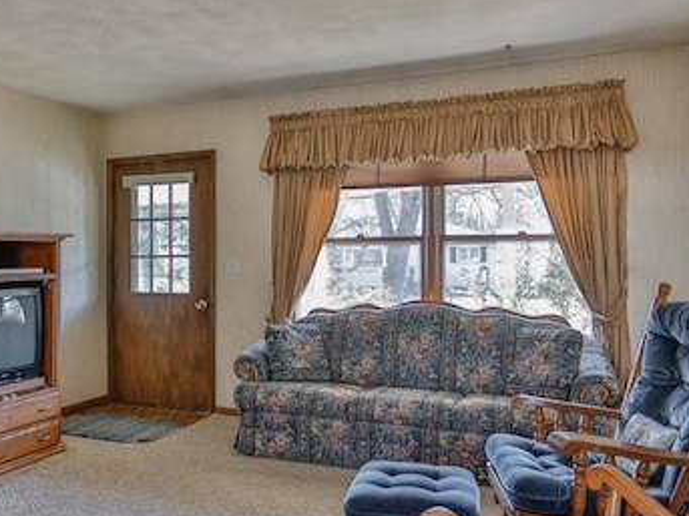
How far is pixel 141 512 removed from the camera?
10.7 ft

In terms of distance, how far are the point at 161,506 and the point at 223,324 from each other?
217 cm

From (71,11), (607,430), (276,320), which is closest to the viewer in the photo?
(71,11)

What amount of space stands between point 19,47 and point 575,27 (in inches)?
126

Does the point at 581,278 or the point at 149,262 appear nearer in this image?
the point at 581,278

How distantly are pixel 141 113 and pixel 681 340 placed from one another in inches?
172

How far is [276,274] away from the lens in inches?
204

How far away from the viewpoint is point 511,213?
4.93 m

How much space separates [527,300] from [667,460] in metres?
2.65

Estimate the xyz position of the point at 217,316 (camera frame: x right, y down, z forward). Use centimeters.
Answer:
(-105, 48, 541)

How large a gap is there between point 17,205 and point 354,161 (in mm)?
2544

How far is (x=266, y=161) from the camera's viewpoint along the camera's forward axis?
5236mm

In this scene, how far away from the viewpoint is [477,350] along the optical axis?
460 cm

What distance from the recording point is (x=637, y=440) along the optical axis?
281 cm

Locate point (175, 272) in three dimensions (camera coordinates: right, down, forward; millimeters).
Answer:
(-1441, 118, 5544)

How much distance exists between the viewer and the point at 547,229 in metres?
4.86

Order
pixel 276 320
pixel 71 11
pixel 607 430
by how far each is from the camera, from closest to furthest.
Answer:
pixel 71 11, pixel 607 430, pixel 276 320

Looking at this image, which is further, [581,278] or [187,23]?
[581,278]

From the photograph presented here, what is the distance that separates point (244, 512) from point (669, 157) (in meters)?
3.37

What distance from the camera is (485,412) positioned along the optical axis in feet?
13.3

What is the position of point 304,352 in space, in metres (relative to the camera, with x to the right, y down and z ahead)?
(-0.30, 0.67, 4.71)

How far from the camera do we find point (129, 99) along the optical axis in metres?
5.24
